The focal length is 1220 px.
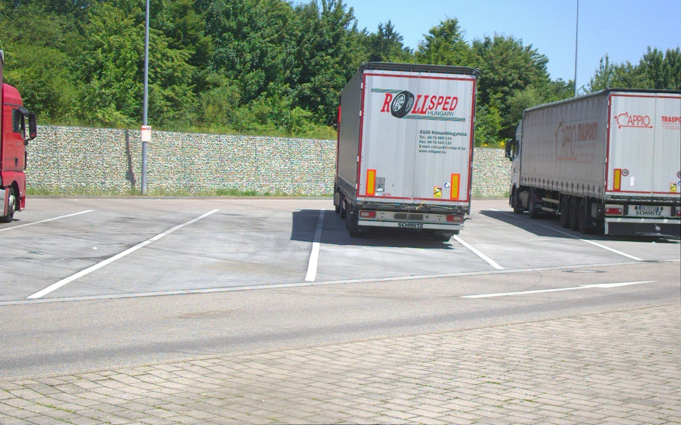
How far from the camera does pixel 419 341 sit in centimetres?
1056

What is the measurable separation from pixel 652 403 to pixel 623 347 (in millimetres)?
2598

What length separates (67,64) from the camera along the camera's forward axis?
49.7 metres

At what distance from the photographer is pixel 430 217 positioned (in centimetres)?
2693

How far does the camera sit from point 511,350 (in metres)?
10.3

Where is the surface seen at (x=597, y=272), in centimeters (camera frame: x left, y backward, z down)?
(-472, -2217, 117)

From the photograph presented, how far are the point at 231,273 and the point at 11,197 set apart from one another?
10848mm

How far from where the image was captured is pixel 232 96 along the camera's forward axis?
55258mm

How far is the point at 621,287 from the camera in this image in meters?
18.5

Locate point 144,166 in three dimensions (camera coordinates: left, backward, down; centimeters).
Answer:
(775, -4854, -164)

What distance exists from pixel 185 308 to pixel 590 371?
6454 millimetres

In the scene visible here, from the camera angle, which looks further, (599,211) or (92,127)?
(92,127)

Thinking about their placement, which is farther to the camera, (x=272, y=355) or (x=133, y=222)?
(x=133, y=222)

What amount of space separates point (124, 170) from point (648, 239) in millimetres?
22509

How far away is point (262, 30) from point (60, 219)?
27667mm

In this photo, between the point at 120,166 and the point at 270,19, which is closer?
the point at 120,166

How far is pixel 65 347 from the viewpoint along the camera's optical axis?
10.8 metres

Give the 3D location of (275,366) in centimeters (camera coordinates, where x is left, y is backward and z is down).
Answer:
(47, -907, 117)

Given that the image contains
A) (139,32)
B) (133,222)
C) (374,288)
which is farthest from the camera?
(139,32)

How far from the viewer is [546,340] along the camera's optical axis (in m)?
11.0

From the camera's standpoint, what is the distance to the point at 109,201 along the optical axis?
41.8 m

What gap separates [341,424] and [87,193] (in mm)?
39296

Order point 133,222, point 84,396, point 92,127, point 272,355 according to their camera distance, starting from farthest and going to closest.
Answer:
point 92,127
point 133,222
point 272,355
point 84,396
